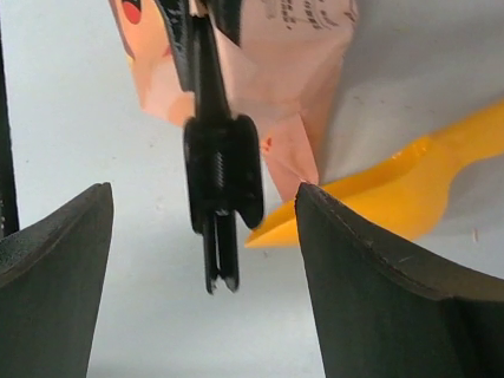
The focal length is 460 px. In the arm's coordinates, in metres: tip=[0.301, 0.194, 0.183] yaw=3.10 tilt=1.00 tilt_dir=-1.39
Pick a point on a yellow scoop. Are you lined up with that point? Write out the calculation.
Yellow scoop: pixel (399, 195)
Spot straight below the gripper: (204, 194)
Gap right in the image ≈ 0.066 m
Gap up in the image ≈ -0.003 m
Image right, in the arm's axes = (cos(yaw), sin(yaw)) = (cos(3.10), sin(3.10)) = (-0.999, 0.042)
Image up, in the arm's axes = (-sin(yaw), cos(yaw)) = (-0.042, -0.999)
Move = gap right × image right + gap up × image up = 0.066 × (-0.999, 0.042) + (-0.003) × (-0.042, -0.999) = (-0.066, 0.006) m
New position = tip + move = (0.301, 0.194) + (-0.066, 0.006) = (0.235, 0.200) m
Length of the move = √((-0.066)² + 0.006²) = 0.066 m
Lined up (within 0.02 m)? 0.066 ≥ 0.02, so no
